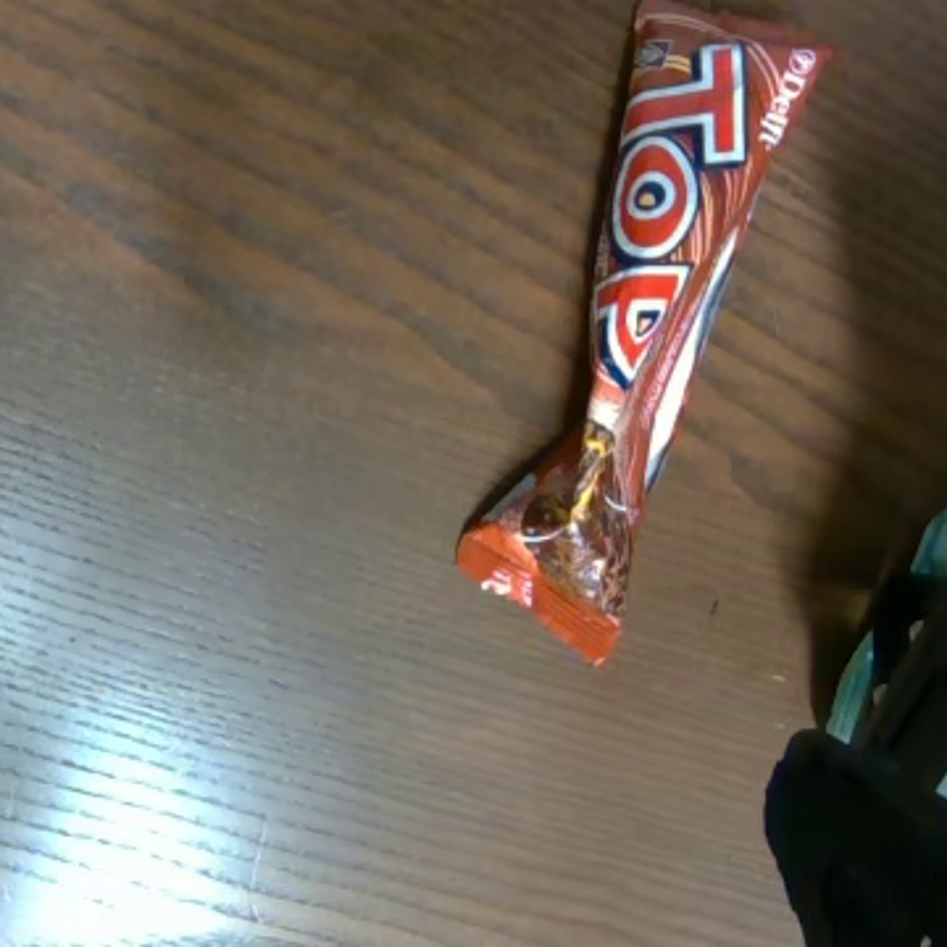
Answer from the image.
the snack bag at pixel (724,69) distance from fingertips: 20.4 cm
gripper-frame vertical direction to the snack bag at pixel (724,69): up
